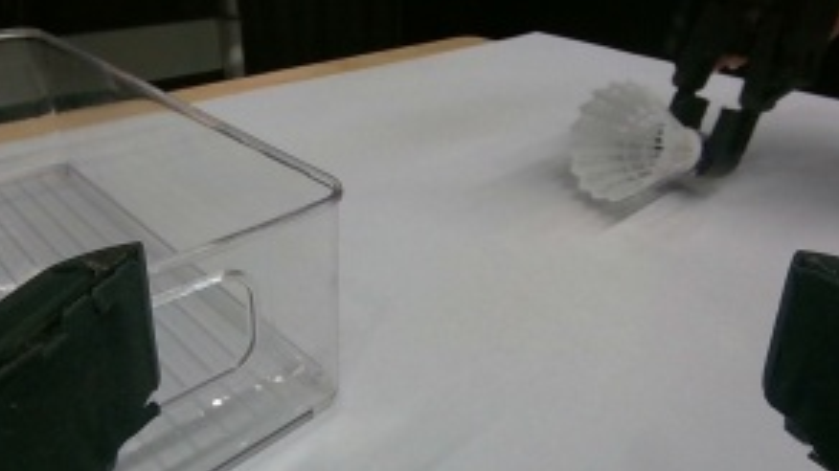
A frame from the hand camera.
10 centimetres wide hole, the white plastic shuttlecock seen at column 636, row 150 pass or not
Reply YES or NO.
YES

